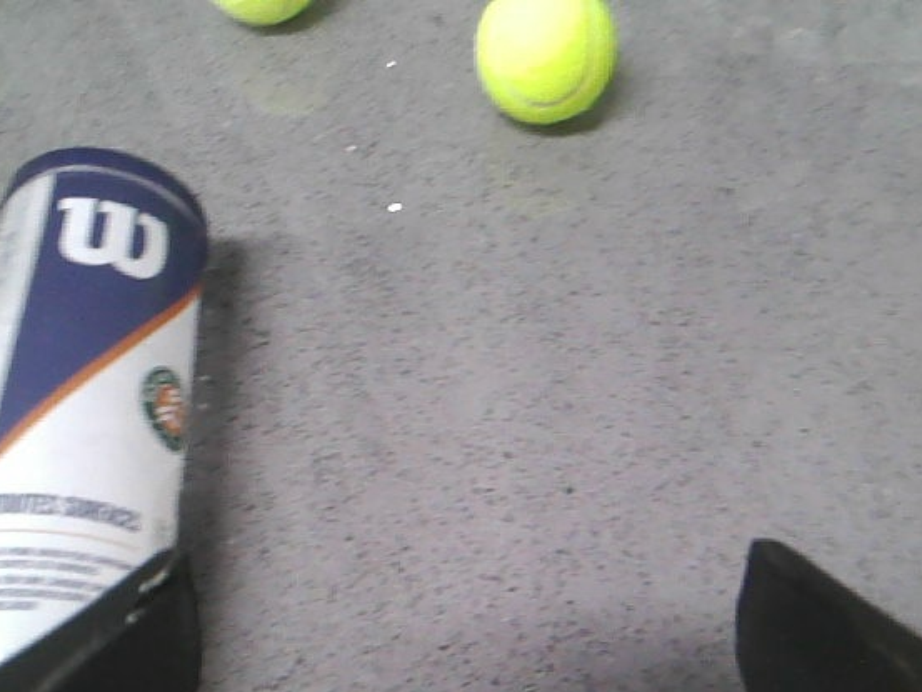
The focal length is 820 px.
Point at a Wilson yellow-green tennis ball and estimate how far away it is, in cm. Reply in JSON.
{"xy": [546, 50], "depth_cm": 37.0}
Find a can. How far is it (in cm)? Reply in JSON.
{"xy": [64, 454], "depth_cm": 24.6}
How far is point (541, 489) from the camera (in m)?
0.303
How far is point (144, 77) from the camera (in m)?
0.451
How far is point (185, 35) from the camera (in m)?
0.471
